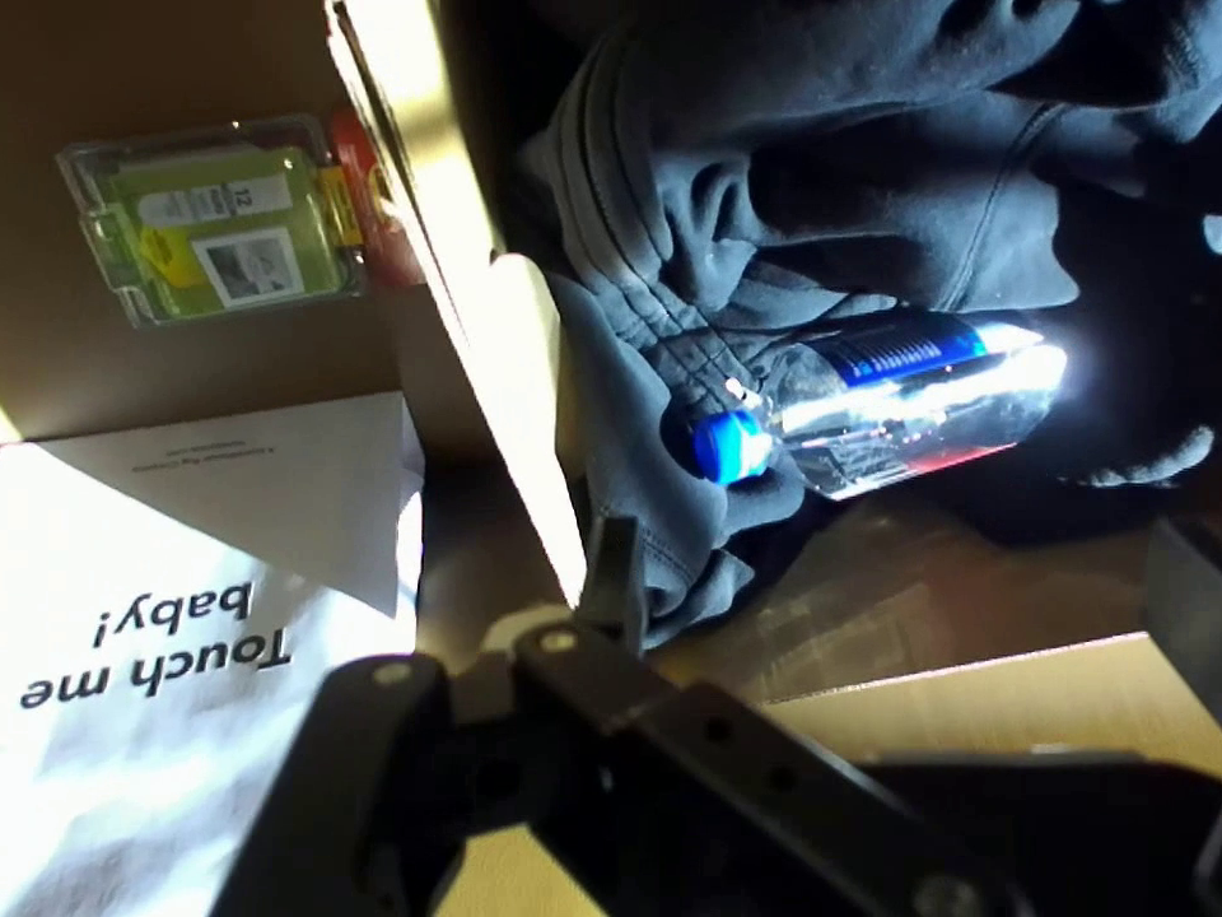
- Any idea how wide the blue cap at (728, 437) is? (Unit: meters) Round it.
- 0.03 m
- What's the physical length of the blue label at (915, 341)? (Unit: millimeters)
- 67 mm
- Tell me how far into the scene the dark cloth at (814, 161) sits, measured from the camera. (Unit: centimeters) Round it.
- 37 cm
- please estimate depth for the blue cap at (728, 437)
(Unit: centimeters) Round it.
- 41 cm
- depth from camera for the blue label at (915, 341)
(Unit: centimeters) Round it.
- 42 cm
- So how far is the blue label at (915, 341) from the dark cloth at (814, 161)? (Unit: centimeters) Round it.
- 10 cm
